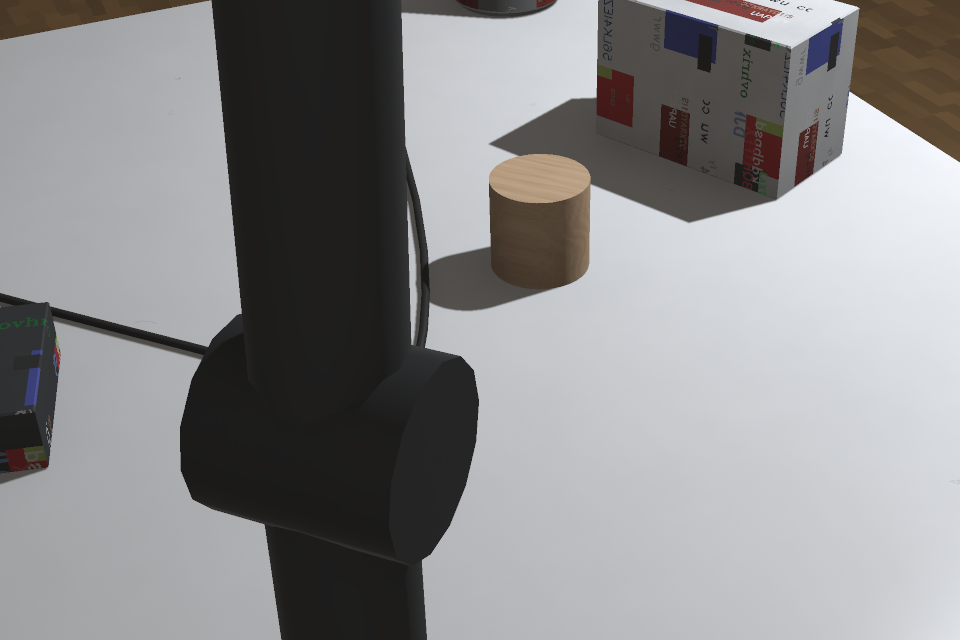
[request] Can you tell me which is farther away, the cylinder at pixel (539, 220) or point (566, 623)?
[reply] The cylinder at pixel (539, 220) is more distant.
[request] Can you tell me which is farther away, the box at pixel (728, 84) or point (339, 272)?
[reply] The box at pixel (728, 84) is more distant.
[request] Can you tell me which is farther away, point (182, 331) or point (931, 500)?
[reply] Point (182, 331) is more distant.
